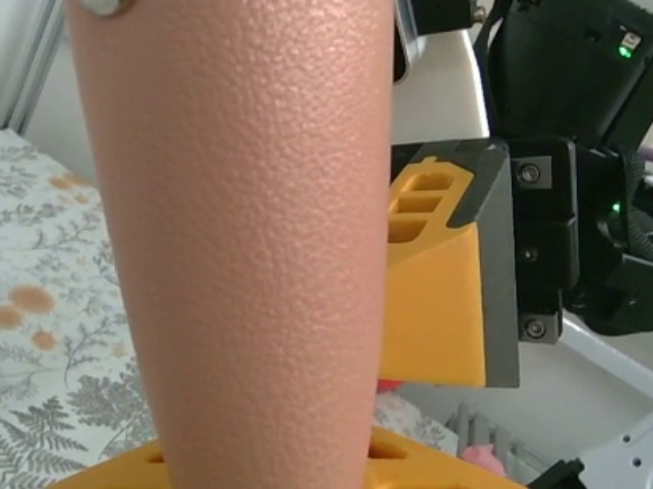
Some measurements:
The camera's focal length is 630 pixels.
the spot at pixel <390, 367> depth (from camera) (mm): 128
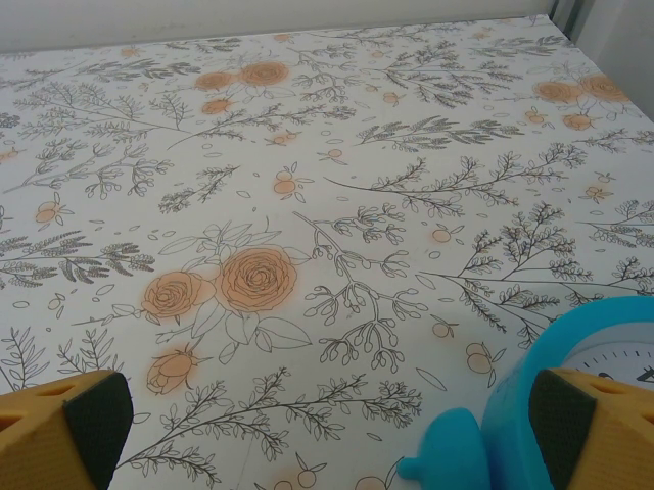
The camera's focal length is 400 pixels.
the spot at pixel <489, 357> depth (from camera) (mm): 168
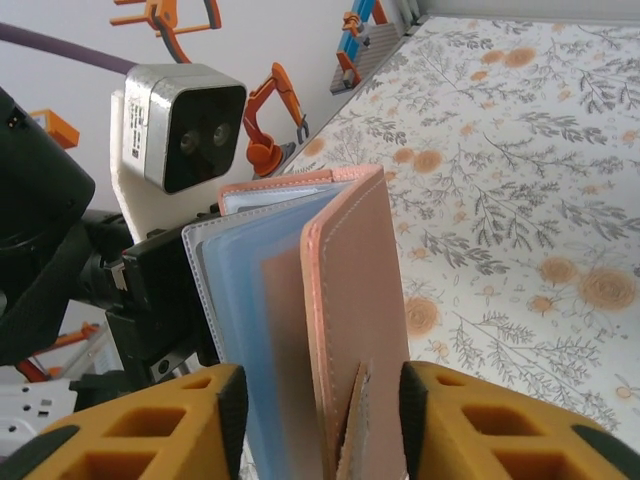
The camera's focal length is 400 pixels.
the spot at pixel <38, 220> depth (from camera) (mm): 182
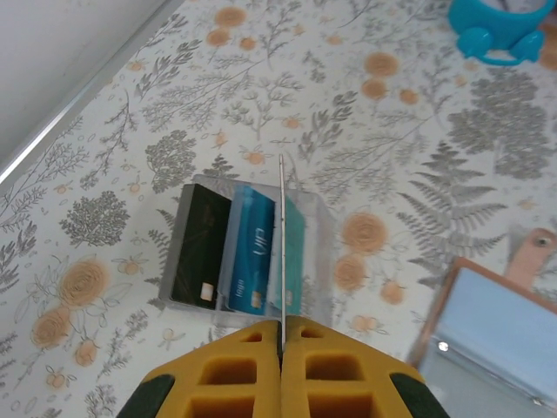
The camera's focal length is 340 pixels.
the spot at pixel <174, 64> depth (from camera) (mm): 405
